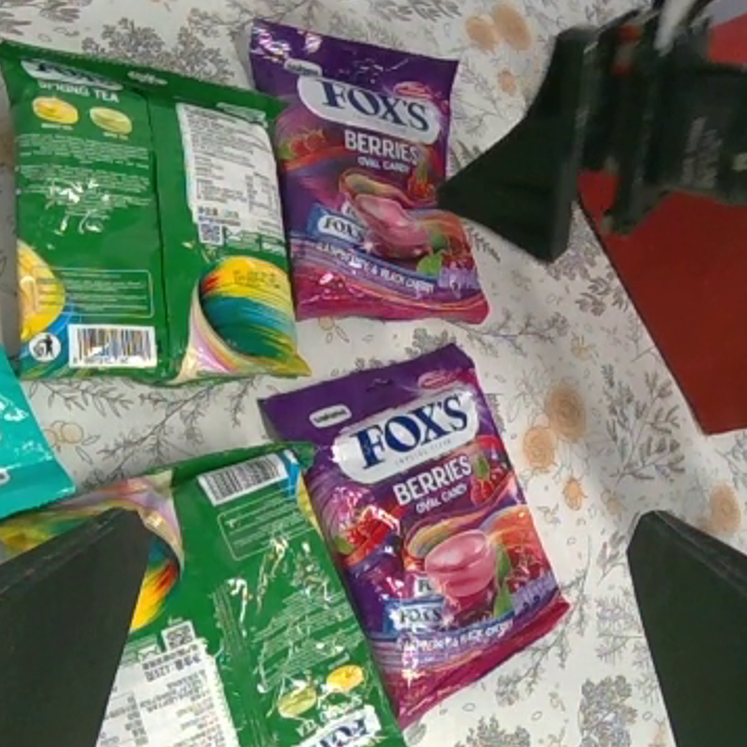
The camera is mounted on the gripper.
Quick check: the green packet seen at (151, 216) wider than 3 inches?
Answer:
yes
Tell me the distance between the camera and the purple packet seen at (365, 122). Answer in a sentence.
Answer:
From where the picture was taken, the purple packet seen at (365, 122) is about 18.2 inches away.
